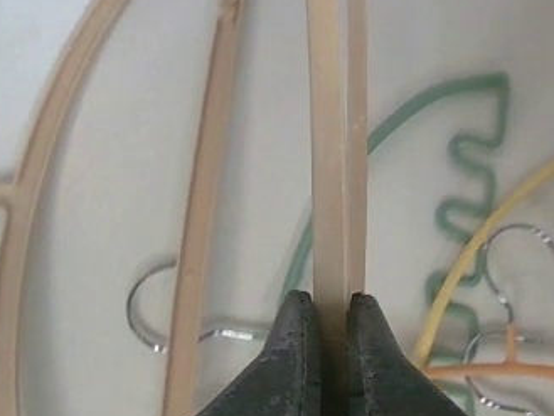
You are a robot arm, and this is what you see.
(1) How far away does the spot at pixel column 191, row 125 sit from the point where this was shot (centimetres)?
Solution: Roughly 45.5 cm
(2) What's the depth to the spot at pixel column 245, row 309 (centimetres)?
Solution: Roughly 41.1 cm
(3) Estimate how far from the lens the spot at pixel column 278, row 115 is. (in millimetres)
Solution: Roughly 461 mm
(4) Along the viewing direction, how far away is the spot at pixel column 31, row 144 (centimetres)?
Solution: Roughly 44.1 cm
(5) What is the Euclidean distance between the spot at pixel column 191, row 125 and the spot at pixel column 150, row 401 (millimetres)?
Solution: Roughly 167 mm
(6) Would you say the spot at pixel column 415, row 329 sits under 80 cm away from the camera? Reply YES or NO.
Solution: YES
